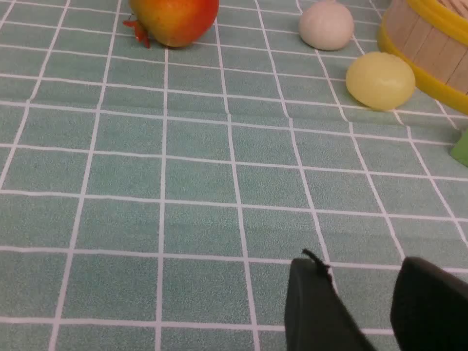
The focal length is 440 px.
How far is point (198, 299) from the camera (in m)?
0.224
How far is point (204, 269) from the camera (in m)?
0.236
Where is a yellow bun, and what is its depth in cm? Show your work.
Pixel: (380, 80)
Edges: (349, 66), (411, 95)
Size in the image = √((411 − 349)² + (95 − 66)²) = 68 px
Real size ≈ 5.3 cm
Depth = focal length × real size / size in the image = 440 × 5.3 / 68 = 34.3 cm
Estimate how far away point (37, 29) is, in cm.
37.6
